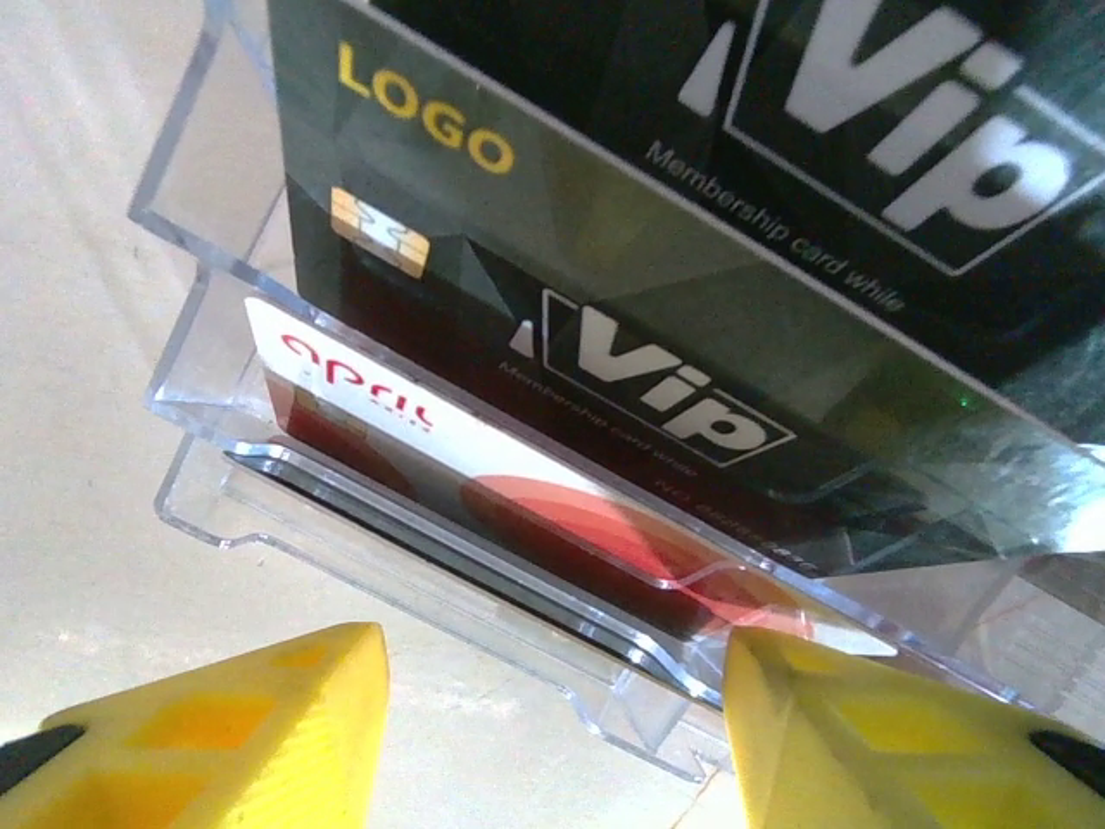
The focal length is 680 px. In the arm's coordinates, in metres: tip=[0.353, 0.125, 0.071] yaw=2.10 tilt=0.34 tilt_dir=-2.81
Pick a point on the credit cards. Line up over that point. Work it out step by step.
Credit cards: pixel (656, 329)
Spot straight below the gripper: (539, 533)
Error right in the picture ≈ 0.007 m
Error up in the picture ≈ 0.046 m
Picture right, in the arm's axes = (cos(yaw), sin(yaw)) = (cos(2.10), sin(2.10)) = (-0.505, 0.863)
Picture up, in the arm's axes = (-sin(yaw), cos(yaw)) = (-0.863, -0.505)
Move = error right × picture right + error up × picture up = 0.007 × (-0.505, 0.863) + 0.046 × (-0.863, -0.505) = (-0.043, -0.017) m
New position = tip + move = (0.353, 0.125) + (-0.043, -0.017) = (0.310, 0.108) m
Distance to move = √((-0.043)² + (-0.017)²) = 0.046 m
Already lined up (within 0.02 m)? 0.046 ≥ 0.02, so no
